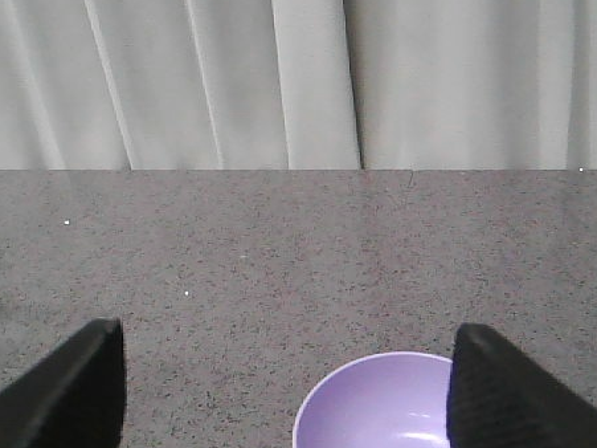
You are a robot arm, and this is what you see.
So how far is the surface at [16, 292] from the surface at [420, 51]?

Approx. 0.506 m.

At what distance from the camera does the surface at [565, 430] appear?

Approx. 0.084 m.

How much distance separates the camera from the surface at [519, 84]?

Approx. 0.723 m.

